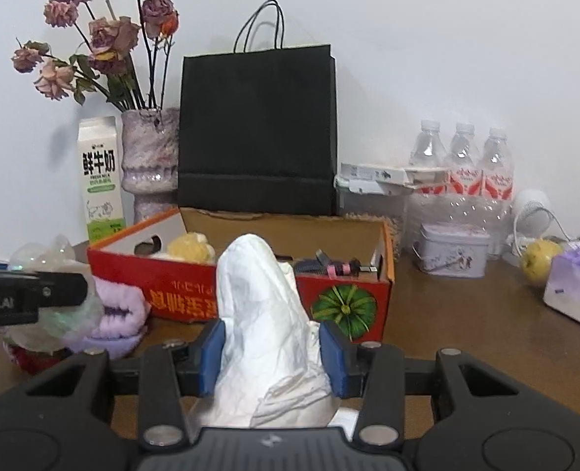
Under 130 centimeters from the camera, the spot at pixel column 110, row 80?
yes
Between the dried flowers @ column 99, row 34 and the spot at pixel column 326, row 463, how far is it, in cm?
Roughly 59.1 centimeters in a straight line.
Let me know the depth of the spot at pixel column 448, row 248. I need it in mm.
The depth is 497 millimeters.
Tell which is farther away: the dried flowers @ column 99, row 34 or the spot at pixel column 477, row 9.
The spot at pixel column 477, row 9 is further.
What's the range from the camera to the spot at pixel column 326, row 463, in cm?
4.9 centimeters or so.
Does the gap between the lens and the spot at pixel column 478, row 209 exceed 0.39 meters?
yes
